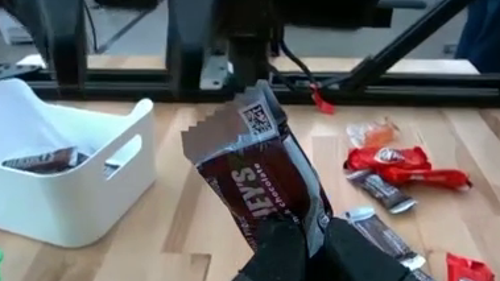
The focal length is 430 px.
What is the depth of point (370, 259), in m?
0.080
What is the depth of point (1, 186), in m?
0.330
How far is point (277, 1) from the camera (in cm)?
16.5
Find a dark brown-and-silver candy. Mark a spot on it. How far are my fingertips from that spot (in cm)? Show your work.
Where the fingertips would meet: pixel (311, 237), depth ≈ 11.0 cm
Dark brown-and-silver candy: pixel (256, 172), depth ≈ 9.5 cm
Forward = object depth - fingertip depth = 9.5 - 11.0 = -1.5 cm
Right of the fingertips ≈ -1.3 cm
Down from the fingertips ≈ -1.7 cm
Straight-line distance = sqrt(forward^2 + right^2 + down^2) = sqrt((-1.5)^2 + (-1.3)^2 + (-1.7)^2) = 2.6 cm
